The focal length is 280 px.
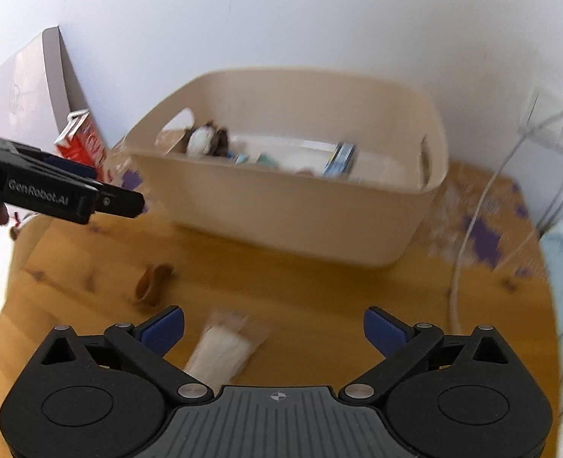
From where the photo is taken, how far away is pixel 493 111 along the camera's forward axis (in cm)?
26.8

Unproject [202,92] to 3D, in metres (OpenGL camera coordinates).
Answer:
(-0.105, 0.184, -0.326)

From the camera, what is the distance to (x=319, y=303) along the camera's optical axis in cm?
23.9

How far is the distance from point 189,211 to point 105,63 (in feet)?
1.214

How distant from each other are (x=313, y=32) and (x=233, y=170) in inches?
9.29

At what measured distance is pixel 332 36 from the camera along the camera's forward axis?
0.280 metres

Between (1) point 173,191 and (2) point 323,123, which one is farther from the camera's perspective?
(2) point 323,123

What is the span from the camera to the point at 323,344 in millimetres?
214

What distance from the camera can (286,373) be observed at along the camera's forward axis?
0.658ft

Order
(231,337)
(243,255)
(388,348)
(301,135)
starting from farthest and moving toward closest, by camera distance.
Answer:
1. (301,135)
2. (243,255)
3. (231,337)
4. (388,348)

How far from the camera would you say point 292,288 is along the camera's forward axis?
0.251 m

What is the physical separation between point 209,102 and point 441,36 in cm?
32.1

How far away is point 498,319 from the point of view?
0.200 meters

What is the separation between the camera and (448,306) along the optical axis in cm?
22.0

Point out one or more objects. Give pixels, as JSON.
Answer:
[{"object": "bin", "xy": [280, 212]}, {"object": "white cable", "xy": [463, 246]}, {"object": "grey board", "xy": [33, 83]}]

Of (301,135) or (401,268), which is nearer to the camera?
(401,268)

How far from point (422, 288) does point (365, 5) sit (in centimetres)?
32.4

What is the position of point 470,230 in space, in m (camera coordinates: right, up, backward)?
(0.222, 0.000, -0.268)
